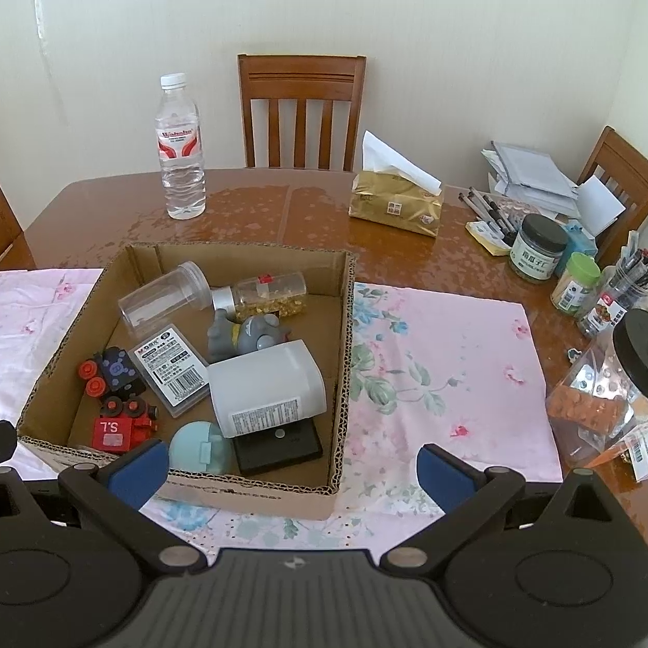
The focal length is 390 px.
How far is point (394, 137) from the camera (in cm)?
111.2
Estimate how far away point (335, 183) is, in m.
0.603
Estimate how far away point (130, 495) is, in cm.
10.3
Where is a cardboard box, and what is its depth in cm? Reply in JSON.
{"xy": [58, 417], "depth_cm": 29.5}
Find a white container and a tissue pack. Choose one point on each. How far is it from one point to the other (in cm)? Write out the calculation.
White container: at (271, 387), depth: about 28.2 cm
Tissue pack: at (389, 199), depth: about 49.0 cm
Gap across the image: about 28.0 cm
Depth gap = 49.0 - 28.2 = 20.8 cm
Total distance = sqrt(gap across the image^2 + depth gap^2) = sqrt(28.0^2 + 20.8^2) = 34.9 cm
